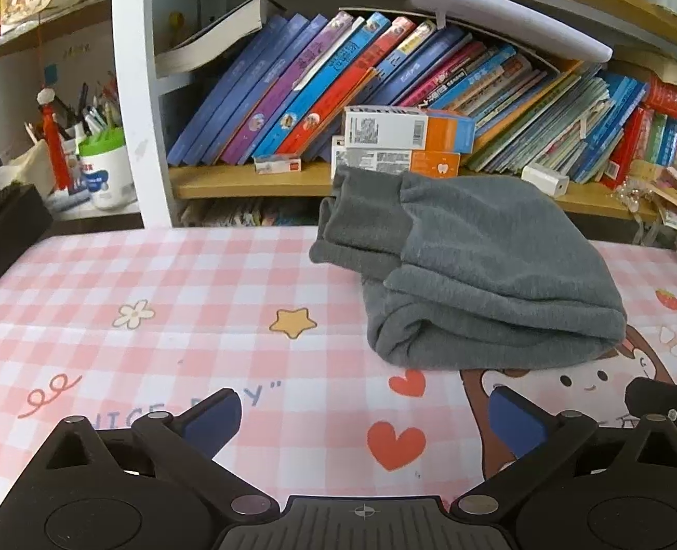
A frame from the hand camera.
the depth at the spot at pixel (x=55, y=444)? Around 2.7 inches.
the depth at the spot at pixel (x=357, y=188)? Around 10.3 inches.
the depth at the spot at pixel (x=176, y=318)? Around 11.7 inches.
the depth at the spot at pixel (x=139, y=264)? Around 14.3 inches.
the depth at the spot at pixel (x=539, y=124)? Around 17.0 inches.
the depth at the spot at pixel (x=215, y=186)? Around 16.6 inches.
